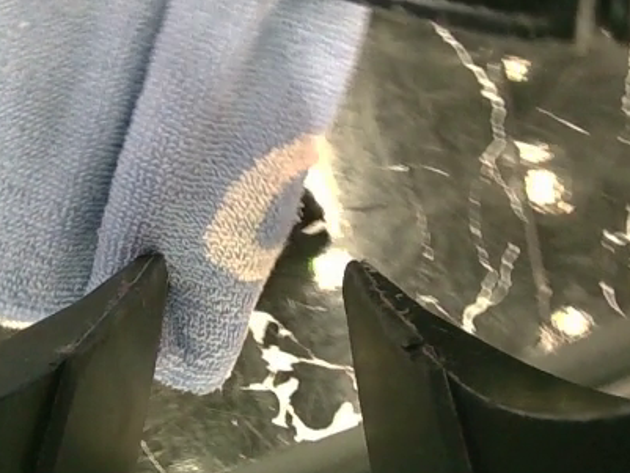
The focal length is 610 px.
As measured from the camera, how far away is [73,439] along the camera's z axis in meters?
0.083

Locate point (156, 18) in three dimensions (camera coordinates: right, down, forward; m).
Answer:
(-0.035, -0.048, 0.129)

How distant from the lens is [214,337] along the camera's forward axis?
0.141 m

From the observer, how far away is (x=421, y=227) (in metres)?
0.173

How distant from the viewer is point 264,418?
0.182 metres

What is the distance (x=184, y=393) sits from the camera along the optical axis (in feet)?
0.568

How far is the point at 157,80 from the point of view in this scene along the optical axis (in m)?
0.126

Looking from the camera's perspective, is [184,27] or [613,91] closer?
[184,27]

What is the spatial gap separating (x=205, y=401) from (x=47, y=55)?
103 mm

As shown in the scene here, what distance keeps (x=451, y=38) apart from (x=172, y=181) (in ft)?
0.267

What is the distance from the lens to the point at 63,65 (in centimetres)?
12.9

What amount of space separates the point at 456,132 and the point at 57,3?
0.105 meters

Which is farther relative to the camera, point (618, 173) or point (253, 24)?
point (618, 173)

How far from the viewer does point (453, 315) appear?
18.5 centimetres

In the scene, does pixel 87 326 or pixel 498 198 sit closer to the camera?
pixel 87 326

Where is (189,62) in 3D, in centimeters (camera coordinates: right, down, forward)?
(-2.6, -3.7, 12.5)

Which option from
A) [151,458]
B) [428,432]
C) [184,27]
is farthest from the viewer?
[151,458]

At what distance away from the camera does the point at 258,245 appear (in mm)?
138

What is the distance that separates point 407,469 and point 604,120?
0.409ft

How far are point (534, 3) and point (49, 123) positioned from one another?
103 millimetres

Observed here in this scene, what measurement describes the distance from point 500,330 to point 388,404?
0.094 m

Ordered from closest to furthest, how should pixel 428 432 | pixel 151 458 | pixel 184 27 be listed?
pixel 428 432, pixel 184 27, pixel 151 458

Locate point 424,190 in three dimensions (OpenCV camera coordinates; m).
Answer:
(0.030, -0.013, 0.170)
